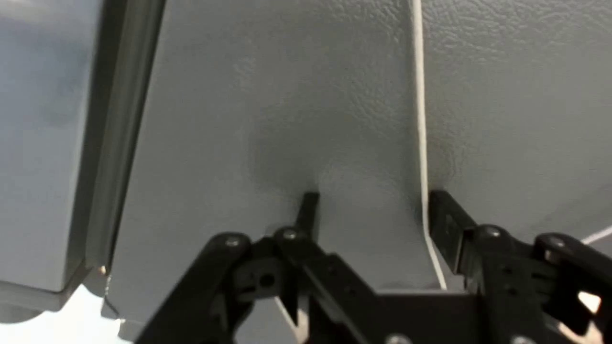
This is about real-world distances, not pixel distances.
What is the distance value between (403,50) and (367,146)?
0.04 meters

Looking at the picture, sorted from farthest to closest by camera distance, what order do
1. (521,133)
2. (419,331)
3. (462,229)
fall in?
1. (521,133)
2. (462,229)
3. (419,331)

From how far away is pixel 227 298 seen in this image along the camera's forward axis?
9.6 centimetres

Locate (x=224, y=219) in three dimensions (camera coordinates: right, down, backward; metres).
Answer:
(-0.041, 0.022, -0.170)

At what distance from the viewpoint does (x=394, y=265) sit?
0.591 ft

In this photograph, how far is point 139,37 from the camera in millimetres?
145

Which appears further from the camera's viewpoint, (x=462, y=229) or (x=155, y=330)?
(x=462, y=229)

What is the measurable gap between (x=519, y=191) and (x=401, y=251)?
62 mm

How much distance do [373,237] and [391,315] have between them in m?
0.10

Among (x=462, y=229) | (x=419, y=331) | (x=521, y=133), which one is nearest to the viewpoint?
(x=419, y=331)

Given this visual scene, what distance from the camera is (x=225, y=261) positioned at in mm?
106

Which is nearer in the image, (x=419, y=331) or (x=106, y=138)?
(x=419, y=331)

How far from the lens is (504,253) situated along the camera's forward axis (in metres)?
0.11

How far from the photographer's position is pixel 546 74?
0.15 meters

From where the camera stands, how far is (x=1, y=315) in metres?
0.19

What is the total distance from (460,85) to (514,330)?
10.4cm

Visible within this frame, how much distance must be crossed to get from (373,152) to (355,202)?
2.6cm

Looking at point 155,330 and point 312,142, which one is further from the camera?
point 312,142

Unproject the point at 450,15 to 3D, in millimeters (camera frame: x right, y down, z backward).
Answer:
(55, -62, -137)

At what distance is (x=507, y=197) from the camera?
167 mm

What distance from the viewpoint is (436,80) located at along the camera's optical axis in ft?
0.48

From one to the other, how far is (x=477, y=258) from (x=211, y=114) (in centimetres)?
11.6

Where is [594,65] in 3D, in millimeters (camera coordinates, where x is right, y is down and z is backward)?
(118, -45, -145)
